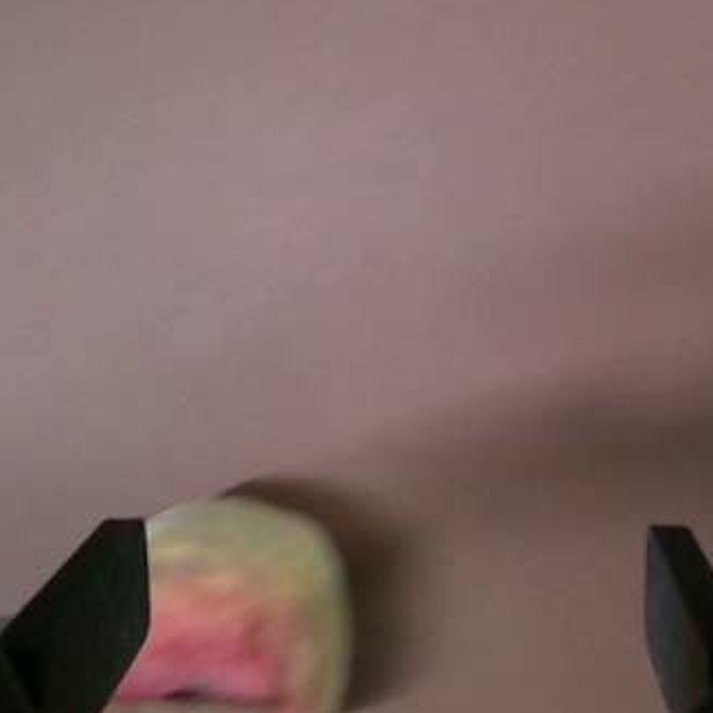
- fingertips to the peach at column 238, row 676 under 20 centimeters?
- yes
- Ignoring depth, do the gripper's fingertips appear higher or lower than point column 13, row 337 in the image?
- lower
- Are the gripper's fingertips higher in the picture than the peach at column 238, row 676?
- yes
